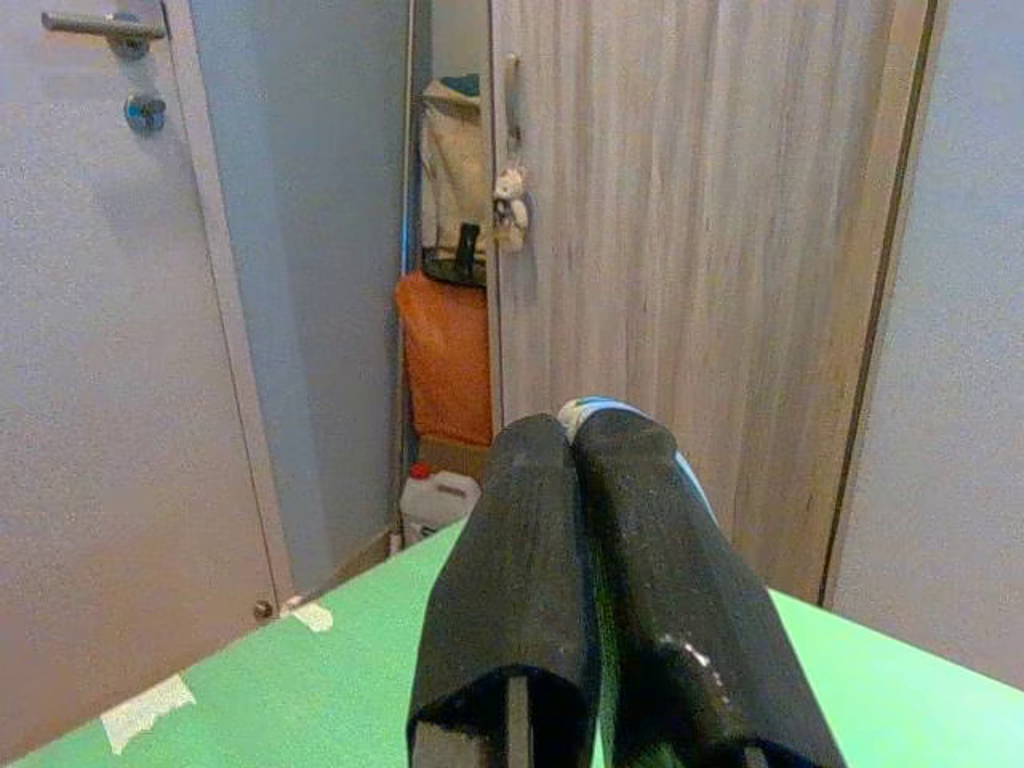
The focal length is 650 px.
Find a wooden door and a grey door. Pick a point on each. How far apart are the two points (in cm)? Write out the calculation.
Wooden door: pixel (704, 240), depth: about 80.2 cm
Grey door: pixel (112, 322), depth: about 77.0 cm
Offset in the image plane: about 71.9 cm
Depth offset = 80.2 - 77.0 = 3.2 cm
Straight-line distance = sqrt(offset in the image plane^2 + depth offset^2) = sqrt(71.9^2 + 3.2^2) = 72.0 cm
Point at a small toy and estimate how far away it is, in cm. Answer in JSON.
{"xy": [512, 204], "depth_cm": 86.5}
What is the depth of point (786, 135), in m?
0.72
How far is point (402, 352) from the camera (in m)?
1.18
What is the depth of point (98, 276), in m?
0.75
